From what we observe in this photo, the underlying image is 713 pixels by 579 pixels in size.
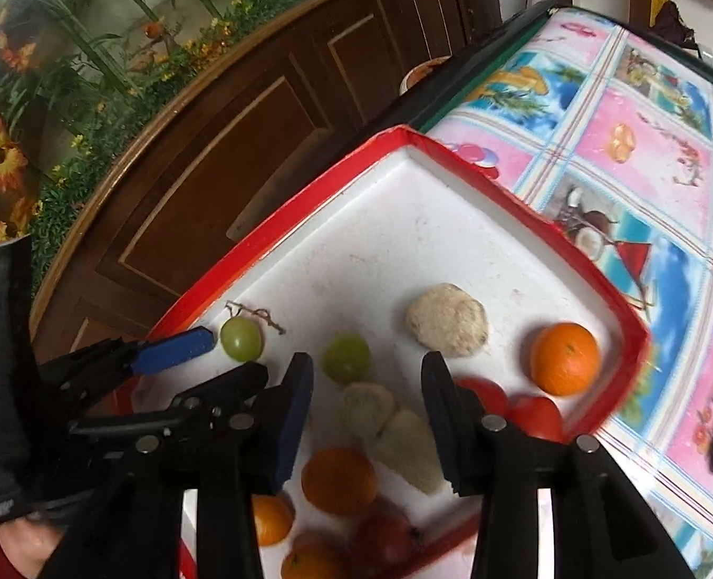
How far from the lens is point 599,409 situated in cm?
11.1

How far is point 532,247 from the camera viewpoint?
16.0cm

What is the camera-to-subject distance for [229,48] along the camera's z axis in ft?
2.016

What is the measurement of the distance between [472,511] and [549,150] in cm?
23.2

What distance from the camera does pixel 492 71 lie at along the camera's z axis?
24.6cm

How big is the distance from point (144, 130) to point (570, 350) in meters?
0.851

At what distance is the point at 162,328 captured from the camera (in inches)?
7.71

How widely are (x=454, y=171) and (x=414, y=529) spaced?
0.640 feet

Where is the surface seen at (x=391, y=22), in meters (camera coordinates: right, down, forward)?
(0.116, -0.945, 0.859)

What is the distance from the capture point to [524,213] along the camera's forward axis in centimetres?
14.9

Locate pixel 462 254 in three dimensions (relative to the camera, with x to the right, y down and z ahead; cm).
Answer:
(6.0, -2.0, 17.7)

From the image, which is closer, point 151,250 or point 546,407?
point 546,407

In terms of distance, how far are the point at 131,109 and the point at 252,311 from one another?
2.432 feet

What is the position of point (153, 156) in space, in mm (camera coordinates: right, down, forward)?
(-483, -310, 612)

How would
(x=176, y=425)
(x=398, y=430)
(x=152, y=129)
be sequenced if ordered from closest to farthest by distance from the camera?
(x=176, y=425)
(x=398, y=430)
(x=152, y=129)

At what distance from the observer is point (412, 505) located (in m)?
0.136

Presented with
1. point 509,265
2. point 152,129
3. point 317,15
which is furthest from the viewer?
point 317,15

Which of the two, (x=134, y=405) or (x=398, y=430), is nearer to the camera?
(x=398, y=430)

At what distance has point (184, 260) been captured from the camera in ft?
2.701

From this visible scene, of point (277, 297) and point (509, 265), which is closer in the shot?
point (509, 265)

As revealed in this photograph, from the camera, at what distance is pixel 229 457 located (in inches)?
2.60

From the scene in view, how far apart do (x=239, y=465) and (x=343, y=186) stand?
0.178 meters

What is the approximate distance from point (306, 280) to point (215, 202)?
2.449 feet
